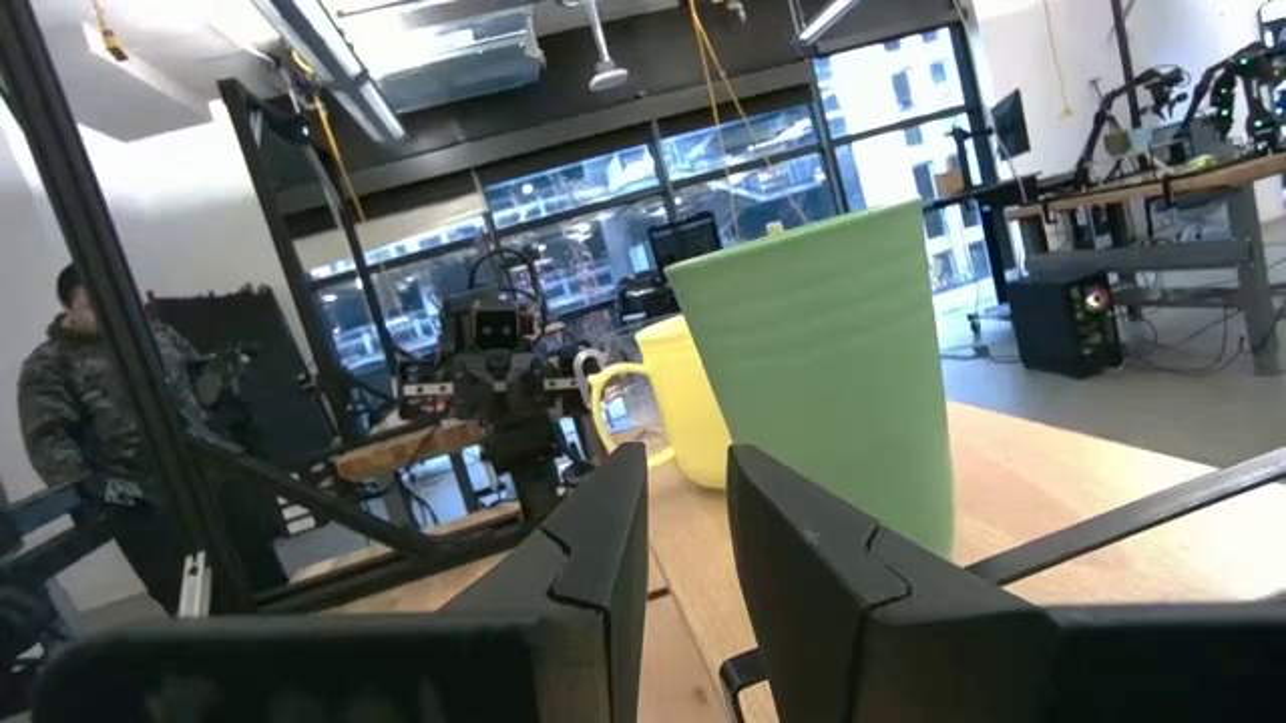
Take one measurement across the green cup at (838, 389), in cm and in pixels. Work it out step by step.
Actual span ≈ 6.9 cm
Endpoints: (720, 405), (942, 377)
Apparent span = sqrt((942 - 720)^2 + (405 - 377)^2) = 224 px
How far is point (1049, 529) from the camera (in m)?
0.22
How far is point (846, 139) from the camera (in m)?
4.69
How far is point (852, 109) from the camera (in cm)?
466.9
